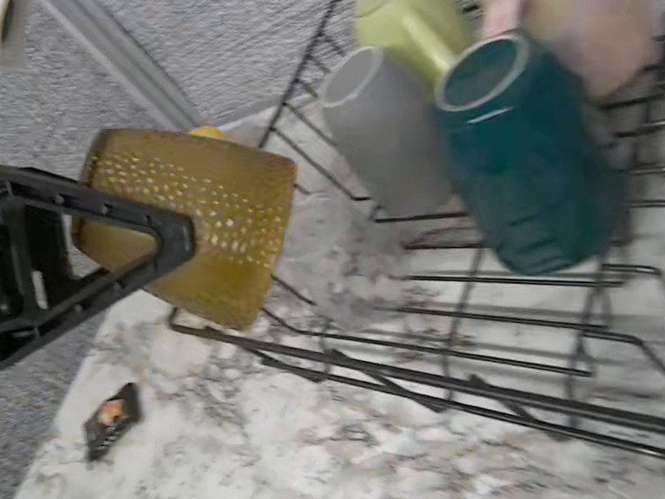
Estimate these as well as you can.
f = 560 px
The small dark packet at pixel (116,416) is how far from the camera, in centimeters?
62.5cm
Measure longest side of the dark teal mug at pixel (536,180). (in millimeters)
121mm
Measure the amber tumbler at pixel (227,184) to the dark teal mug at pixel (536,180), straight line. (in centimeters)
15.7cm
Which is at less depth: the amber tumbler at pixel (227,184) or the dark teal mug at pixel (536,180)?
the amber tumbler
